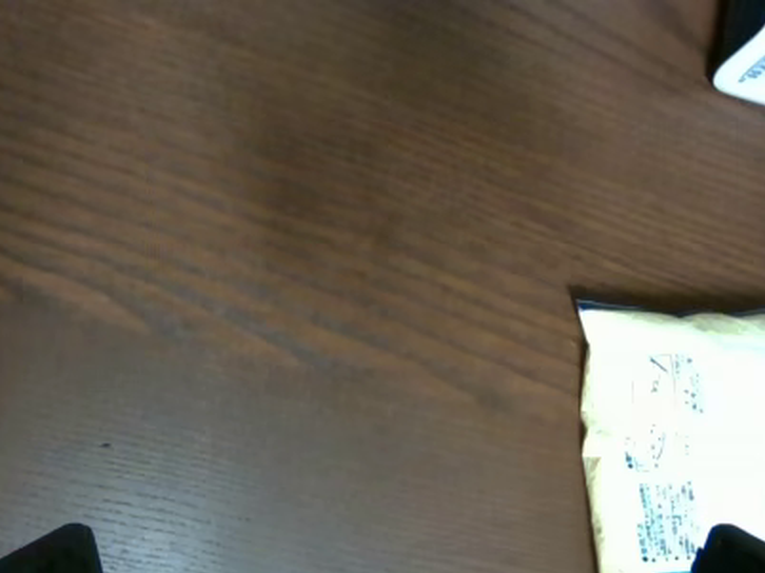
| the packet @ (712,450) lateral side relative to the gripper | Right. |
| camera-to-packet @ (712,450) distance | 30cm. |
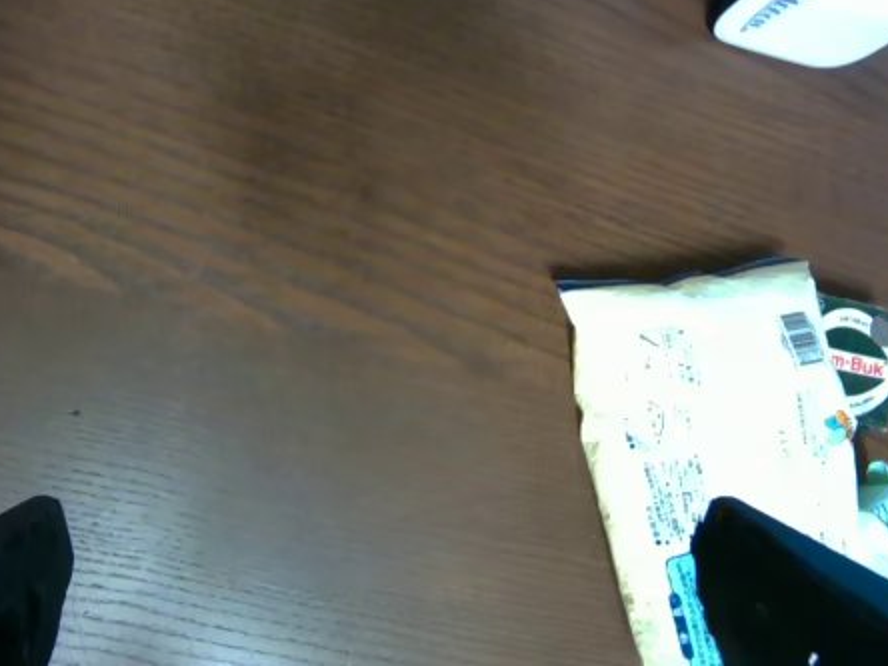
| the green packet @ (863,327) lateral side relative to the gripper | Right. |
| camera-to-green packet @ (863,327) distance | 33cm. |
